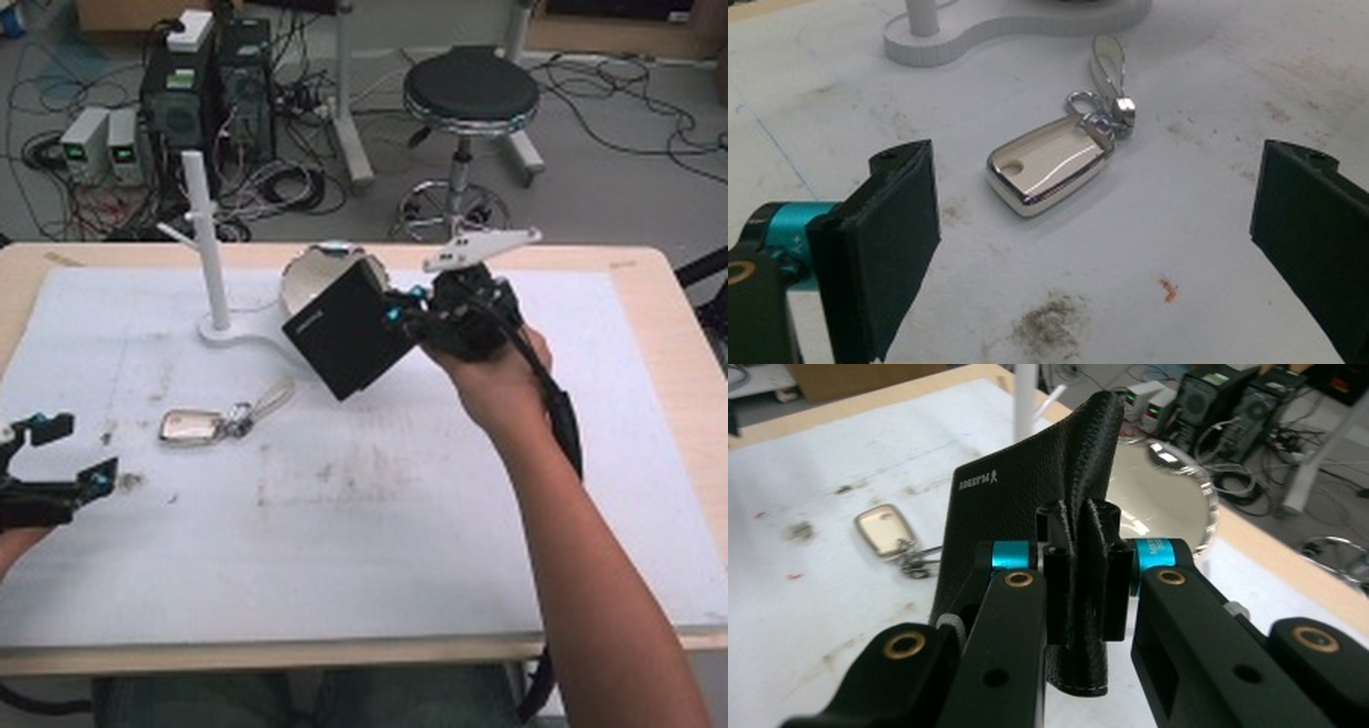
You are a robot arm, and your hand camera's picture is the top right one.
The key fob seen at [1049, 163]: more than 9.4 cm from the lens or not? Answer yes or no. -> yes
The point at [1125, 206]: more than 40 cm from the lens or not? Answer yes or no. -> no
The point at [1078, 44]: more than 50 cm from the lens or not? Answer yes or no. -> no
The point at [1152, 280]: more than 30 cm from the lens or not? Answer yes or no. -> no
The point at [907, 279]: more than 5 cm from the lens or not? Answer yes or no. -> yes
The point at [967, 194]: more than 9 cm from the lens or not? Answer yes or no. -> yes
